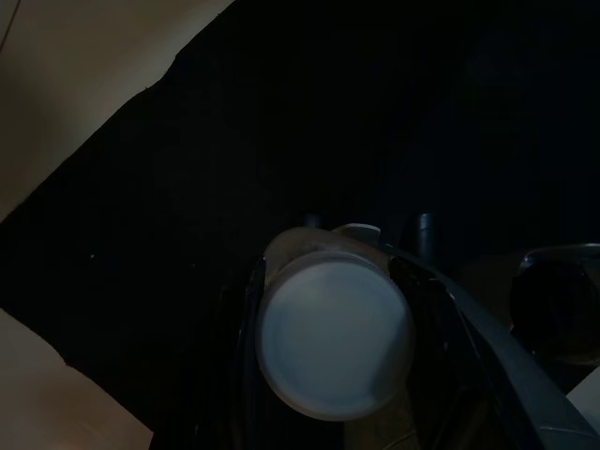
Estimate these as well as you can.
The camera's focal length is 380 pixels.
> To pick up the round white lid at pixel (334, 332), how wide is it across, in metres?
Side to side, the width of the round white lid at pixel (334, 332) is about 0.036 metres.
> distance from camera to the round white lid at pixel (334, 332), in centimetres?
The camera sees the round white lid at pixel (334, 332) at a depth of 8.8 centimetres.
